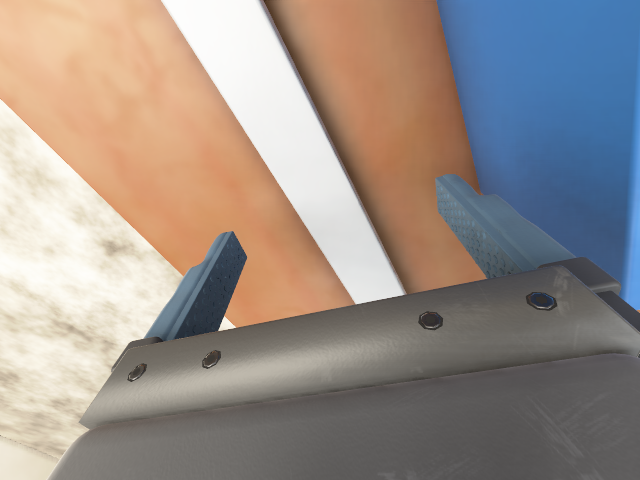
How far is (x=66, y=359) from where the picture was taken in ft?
5.922

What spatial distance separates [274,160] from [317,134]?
2.9cm

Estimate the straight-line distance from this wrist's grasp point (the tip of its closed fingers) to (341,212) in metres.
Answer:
0.031

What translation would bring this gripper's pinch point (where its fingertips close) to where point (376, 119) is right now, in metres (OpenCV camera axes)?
(0.027, -0.062, 0.015)

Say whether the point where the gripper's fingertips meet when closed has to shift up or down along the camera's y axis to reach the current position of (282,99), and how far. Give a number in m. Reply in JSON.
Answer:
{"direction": "up", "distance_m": 0.064}

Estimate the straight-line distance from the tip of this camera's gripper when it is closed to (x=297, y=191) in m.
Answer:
0.036

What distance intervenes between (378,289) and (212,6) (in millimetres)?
197

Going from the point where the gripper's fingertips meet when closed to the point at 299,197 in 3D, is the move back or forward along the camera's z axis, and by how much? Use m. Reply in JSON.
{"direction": "forward", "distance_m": 0.024}

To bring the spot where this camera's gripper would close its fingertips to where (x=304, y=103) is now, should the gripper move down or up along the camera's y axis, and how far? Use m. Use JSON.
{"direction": "up", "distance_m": 0.062}

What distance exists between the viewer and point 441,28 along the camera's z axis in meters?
0.143

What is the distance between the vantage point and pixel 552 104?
0.293 ft

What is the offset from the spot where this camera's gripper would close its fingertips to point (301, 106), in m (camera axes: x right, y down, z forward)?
(-0.017, -0.061, -0.005)

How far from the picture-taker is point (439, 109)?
163 millimetres

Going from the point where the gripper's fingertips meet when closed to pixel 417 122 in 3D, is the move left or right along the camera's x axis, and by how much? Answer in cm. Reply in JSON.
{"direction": "right", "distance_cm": 5.2}

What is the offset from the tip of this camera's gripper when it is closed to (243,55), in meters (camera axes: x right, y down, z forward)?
(-0.044, -0.080, -0.017)

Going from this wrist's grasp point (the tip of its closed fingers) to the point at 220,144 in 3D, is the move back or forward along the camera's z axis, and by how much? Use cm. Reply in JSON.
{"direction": "forward", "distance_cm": 2.4}

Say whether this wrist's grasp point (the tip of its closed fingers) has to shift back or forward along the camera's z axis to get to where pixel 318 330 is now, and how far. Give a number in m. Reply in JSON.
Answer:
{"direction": "back", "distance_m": 0.089}

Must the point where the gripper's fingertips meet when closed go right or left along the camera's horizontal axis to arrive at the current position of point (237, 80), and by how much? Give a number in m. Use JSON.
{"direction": "left", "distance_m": 0.049}

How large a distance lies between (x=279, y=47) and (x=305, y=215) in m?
0.092

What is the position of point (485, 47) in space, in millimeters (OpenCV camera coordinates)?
(67, -78, 112)
